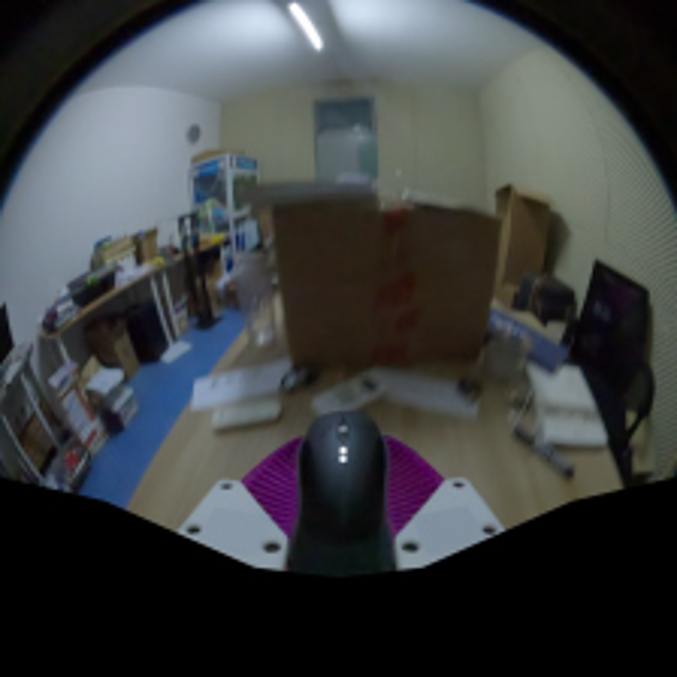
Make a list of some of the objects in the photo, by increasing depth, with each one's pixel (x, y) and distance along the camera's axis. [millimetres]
- white power strip: [249, 412]; 403 mm
- brown cardboard box: [361, 285]; 435 mm
- white power strip: [364, 388]; 442 mm
- blue box: [548, 355]; 467 mm
- white paper sheet: [216, 391]; 468 mm
- clear plastic cup: [252, 267]; 520 mm
- brown cardboard box: [524, 216]; 1459 mm
- brown cardboard box: [146, 246]; 1842 mm

